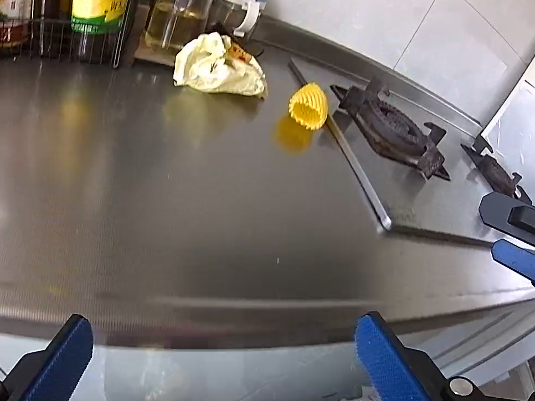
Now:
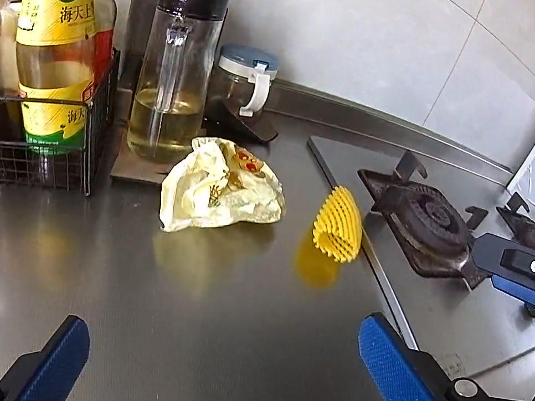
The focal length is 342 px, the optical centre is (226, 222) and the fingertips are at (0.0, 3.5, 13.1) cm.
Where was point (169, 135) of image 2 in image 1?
[178, 39]
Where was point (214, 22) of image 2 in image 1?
out of view
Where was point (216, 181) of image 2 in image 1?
[216, 59]
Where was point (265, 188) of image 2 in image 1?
[252, 72]
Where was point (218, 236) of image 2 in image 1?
[215, 103]
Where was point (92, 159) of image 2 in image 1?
[122, 42]
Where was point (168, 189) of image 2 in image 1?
[180, 61]
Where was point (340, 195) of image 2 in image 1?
[312, 87]
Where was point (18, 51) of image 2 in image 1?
out of view
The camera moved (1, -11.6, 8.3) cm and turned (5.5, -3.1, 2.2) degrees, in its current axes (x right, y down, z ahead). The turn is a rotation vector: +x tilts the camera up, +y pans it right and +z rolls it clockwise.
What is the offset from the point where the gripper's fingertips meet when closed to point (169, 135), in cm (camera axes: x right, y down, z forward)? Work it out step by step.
Same point in image 1: (178, 39)
Lens distortion: too large to triangulate
Depth by eye ≈ 33.5 cm
Right of the camera ≈ -5.8 cm
Down from the camera ≈ -8.9 cm
Offset = (right, down, depth) - fingertips = (-5.8, -8.9, 33.5) - (0.0, 3.5, 13.1) = (-5.8, -12.4, 20.4) cm
Between the fingers? no
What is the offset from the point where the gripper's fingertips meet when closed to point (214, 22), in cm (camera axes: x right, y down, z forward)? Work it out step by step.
Same point in image 1: out of view, so can't triangulate
Depth by eye ≈ 26.8 cm
Right of the camera ≈ -1.1 cm
Down from the camera ≈ -17.9 cm
Offset = (right, down, depth) - fingertips = (-1.1, -17.9, 26.8) - (0.0, 3.5, 13.1) = (-1.1, -21.4, 13.7) cm
Between the fingers? no
